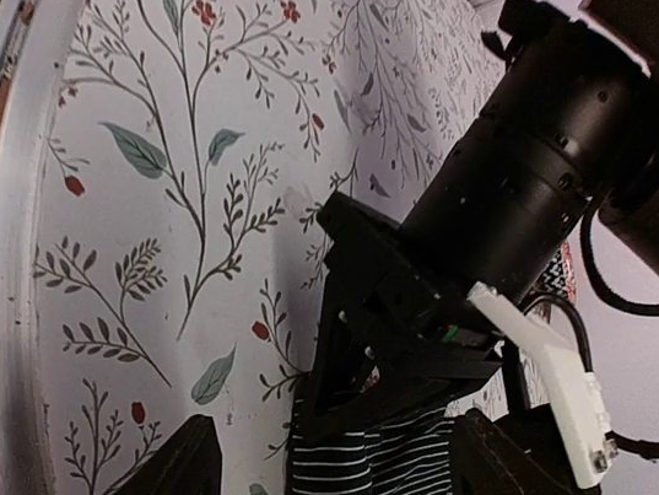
Question: Which way is the striped cloth at pixel (x=385, y=471) from the fingertips, left or right, and how far?
[A] 3.1 centimeters left
[B] 3.1 centimeters right
Answer: B

Question: Does the robot need to move its hand up or down, as its camera sees things, to point at the striped cloth at pixel (x=385, y=471)?
[A] up
[B] down
Answer: B

